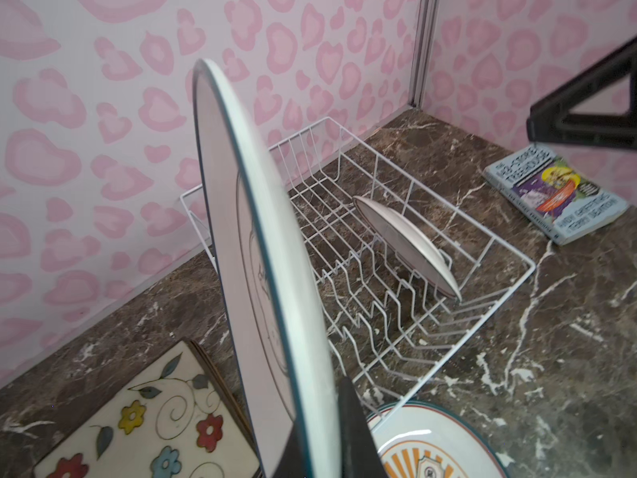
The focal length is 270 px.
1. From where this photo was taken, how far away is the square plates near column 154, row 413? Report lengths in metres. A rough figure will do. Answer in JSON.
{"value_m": 0.37}
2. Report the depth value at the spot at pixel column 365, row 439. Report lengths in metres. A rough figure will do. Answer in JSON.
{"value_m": 0.07}
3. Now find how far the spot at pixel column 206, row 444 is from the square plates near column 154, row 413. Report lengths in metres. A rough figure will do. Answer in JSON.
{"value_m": 0.09}
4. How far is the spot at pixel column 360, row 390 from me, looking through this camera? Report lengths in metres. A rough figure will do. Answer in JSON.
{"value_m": 0.37}
